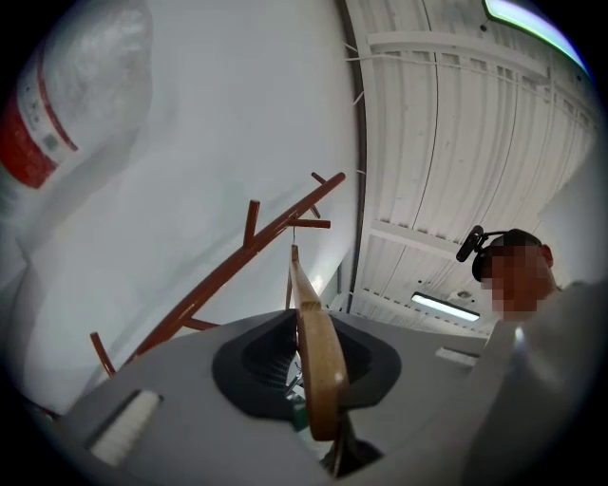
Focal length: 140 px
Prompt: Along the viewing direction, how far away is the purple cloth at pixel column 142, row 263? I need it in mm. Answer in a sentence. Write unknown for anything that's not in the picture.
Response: unknown

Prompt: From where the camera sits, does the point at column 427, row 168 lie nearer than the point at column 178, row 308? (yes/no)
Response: No.

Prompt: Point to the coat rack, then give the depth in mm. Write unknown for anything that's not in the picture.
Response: column 228, row 271, 231 mm

